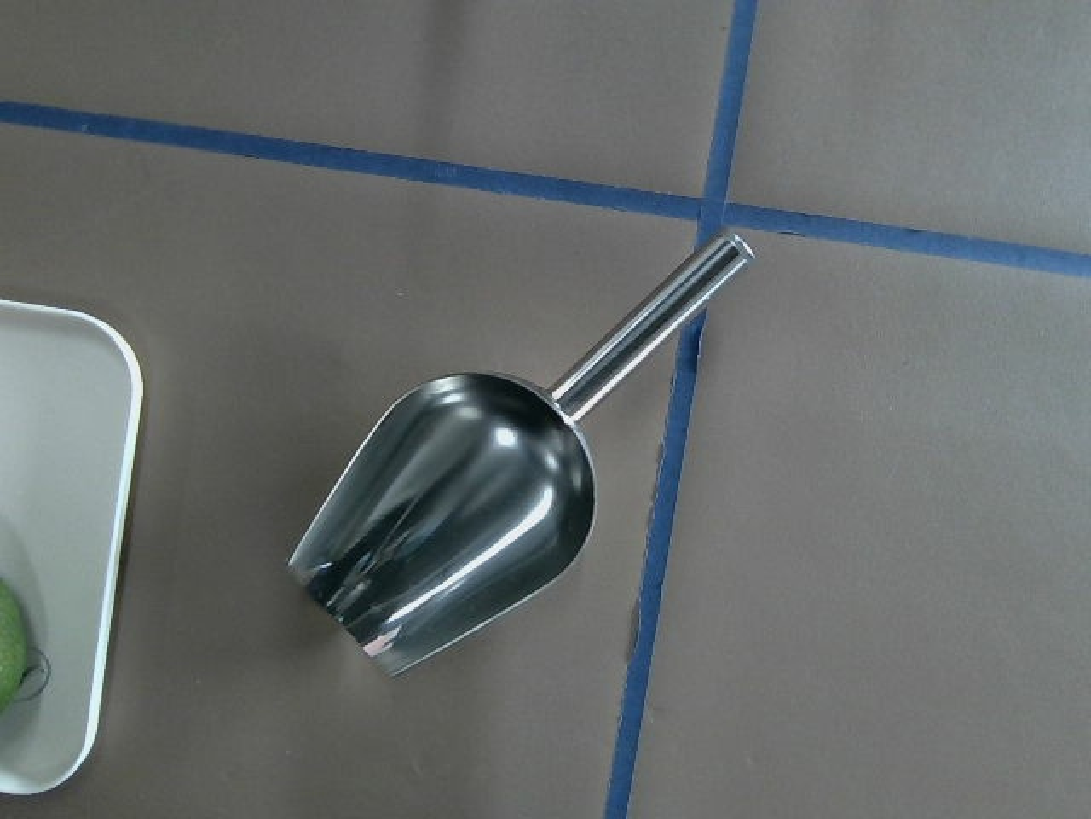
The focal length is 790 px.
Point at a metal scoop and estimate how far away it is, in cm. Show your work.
Position in the image: (461, 507)
Endpoints: (342, 623), (729, 236)
Size in the image = √((729 − 342)² + (623 − 236)²) = 547 px
Physical size ≈ 23.4 cm
Depth = focal length × physical size / size in the image = 790 × 23.4 / 547 = 33.8 cm
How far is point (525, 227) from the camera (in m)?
0.357
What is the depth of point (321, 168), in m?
0.359
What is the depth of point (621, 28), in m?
0.352
